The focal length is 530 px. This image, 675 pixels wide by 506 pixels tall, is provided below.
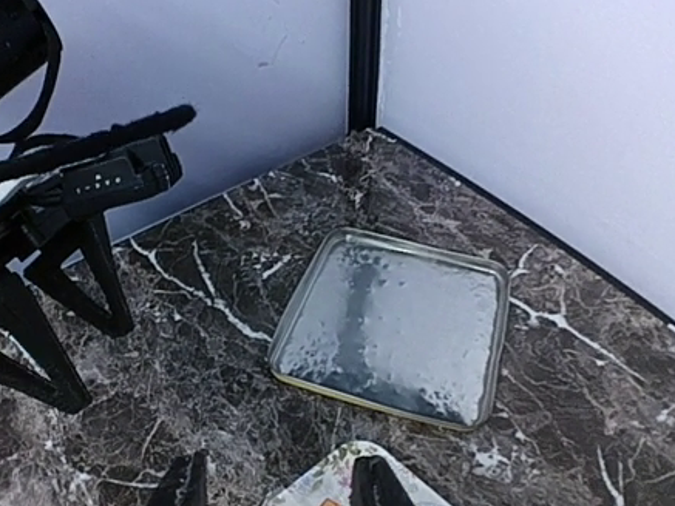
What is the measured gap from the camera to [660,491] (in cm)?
34.2

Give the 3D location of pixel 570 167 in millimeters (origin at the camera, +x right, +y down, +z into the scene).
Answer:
(249, -86, 522)

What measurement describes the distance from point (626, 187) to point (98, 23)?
0.539m

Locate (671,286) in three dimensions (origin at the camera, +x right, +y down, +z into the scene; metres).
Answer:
(0.348, 0.040, 0.479)

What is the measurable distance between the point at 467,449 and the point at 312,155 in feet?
1.315

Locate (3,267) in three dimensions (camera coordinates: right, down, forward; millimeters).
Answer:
(-154, 9, 212)

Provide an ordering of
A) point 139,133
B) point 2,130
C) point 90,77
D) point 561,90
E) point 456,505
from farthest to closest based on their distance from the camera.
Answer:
point 561,90 → point 90,77 → point 2,130 → point 456,505 → point 139,133

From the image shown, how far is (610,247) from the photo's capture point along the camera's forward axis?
20.54 inches

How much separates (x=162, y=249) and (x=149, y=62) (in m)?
0.193

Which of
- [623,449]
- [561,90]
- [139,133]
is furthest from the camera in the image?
[561,90]

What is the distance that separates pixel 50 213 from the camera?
0.237 meters

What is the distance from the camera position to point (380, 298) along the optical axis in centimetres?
48.0

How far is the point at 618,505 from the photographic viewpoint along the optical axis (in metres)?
0.339

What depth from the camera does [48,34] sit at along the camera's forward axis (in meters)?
0.231

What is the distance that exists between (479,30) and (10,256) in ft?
1.655

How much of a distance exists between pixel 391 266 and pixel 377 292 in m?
0.038

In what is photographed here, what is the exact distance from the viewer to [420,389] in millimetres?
412

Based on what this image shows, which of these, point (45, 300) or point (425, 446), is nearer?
point (425, 446)

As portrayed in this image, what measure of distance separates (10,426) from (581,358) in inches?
19.35

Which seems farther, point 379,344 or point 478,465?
point 379,344

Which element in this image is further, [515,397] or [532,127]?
[532,127]

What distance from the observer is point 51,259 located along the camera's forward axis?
28.0 centimetres

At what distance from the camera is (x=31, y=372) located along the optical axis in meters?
0.225
